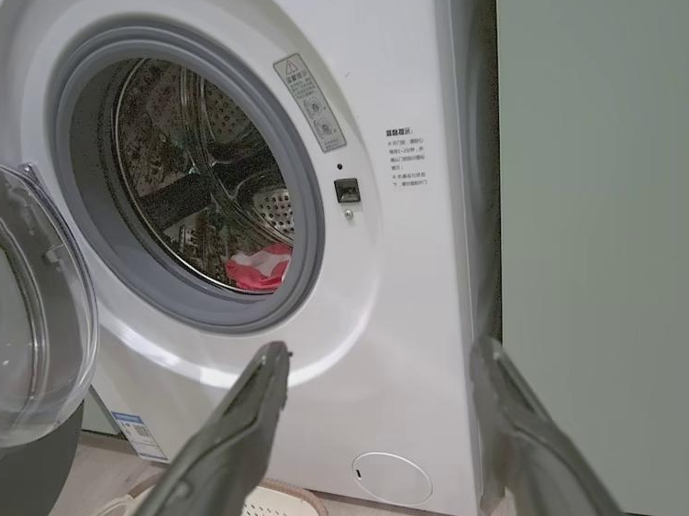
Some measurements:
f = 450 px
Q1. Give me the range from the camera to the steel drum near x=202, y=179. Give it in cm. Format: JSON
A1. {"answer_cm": 80.8}

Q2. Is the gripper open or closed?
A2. The gripper is open.

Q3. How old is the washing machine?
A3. The photo can't show how old the washing machine is.

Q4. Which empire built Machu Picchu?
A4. The Inca Empire

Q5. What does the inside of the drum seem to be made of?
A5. Shiny metal, likely stainless steel

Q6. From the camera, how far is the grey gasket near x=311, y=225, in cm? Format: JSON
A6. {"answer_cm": 45.2}

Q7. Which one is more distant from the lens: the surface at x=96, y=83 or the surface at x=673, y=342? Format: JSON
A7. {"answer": "surface at x=96, y=83"}

